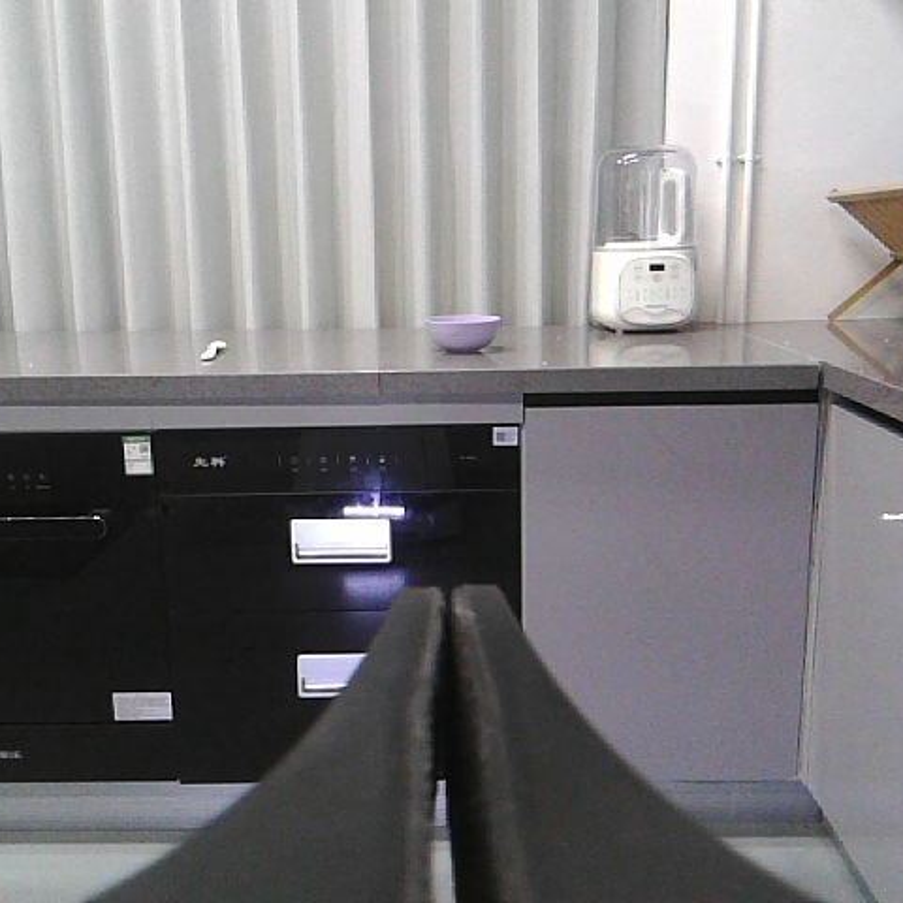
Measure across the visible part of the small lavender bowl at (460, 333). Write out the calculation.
Actual span ≈ 11.0 cm
Edge pixels: (431, 333), (495, 333)
Apparent span = 495 - 431 = 64 px
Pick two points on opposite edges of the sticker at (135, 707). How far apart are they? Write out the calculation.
Actual span ≈ 9.8 cm
Edge pixels: (113, 707), (172, 707)
Apparent span = 172 - 113 = 59 px
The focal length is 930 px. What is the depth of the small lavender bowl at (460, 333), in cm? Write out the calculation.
Distance from the camera = focal length · actual span / apparent span = 930 · 11.0 / 64 = 159.8 cm
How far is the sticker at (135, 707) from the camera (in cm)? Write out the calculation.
Distance from the camera = focal length · actual span / apparent span = 930 · 9.8 / 59 = 154.5 cm
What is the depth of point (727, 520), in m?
1.503
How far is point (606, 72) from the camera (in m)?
1.980
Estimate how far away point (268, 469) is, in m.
1.498
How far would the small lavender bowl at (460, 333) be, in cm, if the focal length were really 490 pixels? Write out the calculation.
Distance from the camera = focal length · actual span / apparent span = 490 · 11.0 / 64 = 84.2 cm
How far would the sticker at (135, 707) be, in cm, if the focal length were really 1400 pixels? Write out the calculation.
Distance from the camera = focal length · actual span / apparent span = 1400 · 9.8 / 59 = 232.5 cm
